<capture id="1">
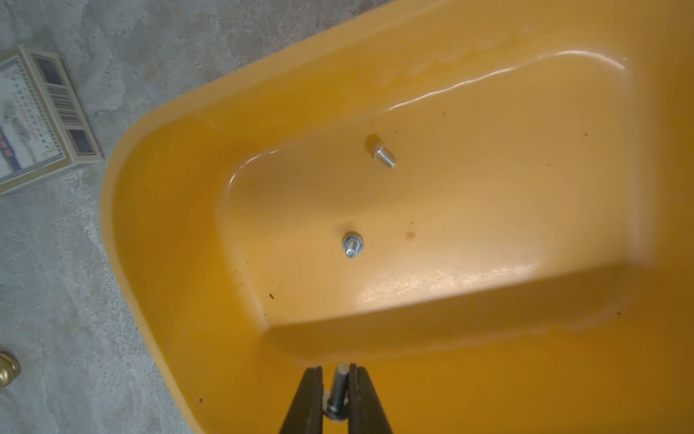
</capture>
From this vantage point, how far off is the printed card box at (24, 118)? I'd say 14.6 centimetres.
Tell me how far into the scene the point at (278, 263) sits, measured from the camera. It's about 16.4 centimetres away.
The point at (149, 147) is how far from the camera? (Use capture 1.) 9.6 centimetres from the camera.
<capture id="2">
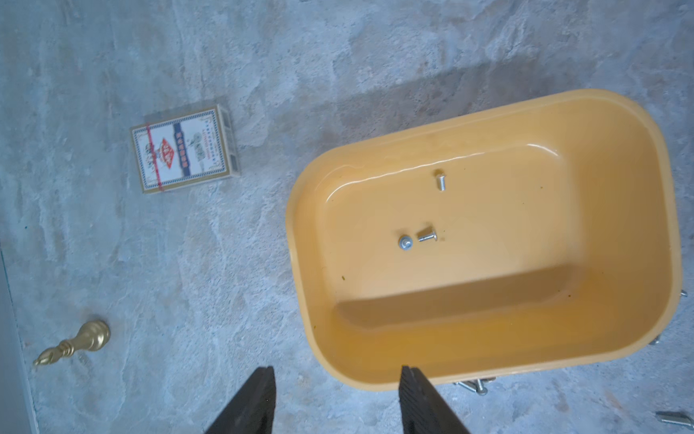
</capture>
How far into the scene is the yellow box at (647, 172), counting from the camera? 17.6 centimetres.
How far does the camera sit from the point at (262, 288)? Looks like 25.5 centimetres.
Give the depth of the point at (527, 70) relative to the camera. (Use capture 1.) 12.4 centimetres from the camera.
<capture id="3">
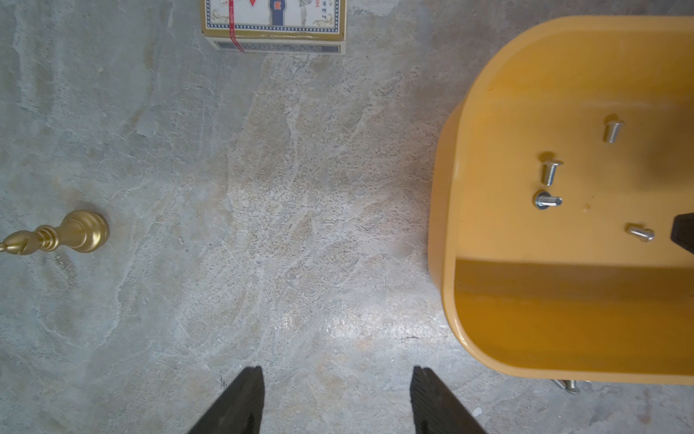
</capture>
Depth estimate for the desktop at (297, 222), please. Close to 19.5 centimetres.
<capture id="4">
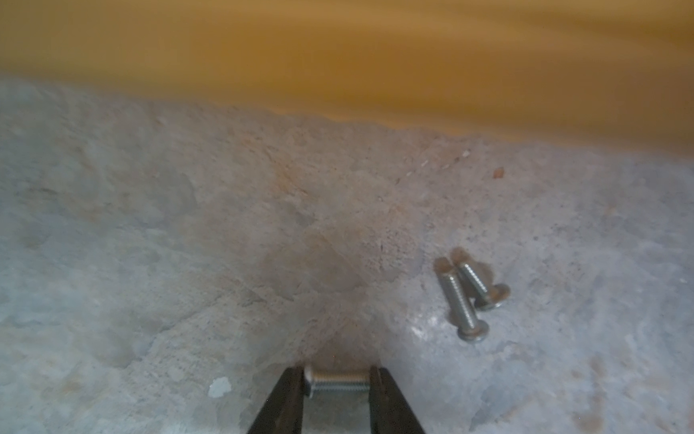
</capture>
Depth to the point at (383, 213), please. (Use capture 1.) Somewhere near 14.8 centimetres.
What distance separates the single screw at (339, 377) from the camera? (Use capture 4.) About 8.8 centimetres.
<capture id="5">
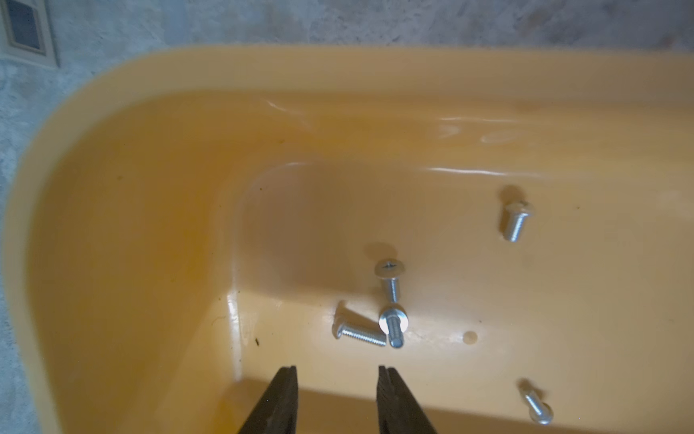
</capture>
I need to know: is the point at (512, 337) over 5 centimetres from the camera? Yes.
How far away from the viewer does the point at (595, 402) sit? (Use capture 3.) That's 21.6 centimetres.
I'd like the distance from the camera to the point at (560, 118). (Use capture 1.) Approximately 12.8 centimetres.
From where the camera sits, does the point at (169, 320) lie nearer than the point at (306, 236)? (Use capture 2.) No.
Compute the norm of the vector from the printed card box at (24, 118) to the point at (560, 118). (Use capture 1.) They're about 28.0 centimetres apart.
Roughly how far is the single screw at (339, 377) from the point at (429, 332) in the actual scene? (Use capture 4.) The distance is about 3.3 centimetres.
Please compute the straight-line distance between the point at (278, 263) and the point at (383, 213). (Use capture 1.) Approximately 7.0 centimetres.
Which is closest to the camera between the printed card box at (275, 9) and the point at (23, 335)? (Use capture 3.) That would be the printed card box at (275, 9).
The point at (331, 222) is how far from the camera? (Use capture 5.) Maybe 10.5 centimetres.
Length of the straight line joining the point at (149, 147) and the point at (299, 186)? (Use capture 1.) About 7.1 centimetres apart.
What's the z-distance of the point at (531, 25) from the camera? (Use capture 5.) It's about 8.9 centimetres away.
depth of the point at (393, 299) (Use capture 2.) The camera is 24.3 centimetres from the point at (393, 299).
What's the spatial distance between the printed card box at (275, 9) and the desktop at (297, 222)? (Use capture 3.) Roughly 12.3 centimetres in a straight line.
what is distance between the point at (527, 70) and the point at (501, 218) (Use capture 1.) The distance is about 6.4 centimetres.
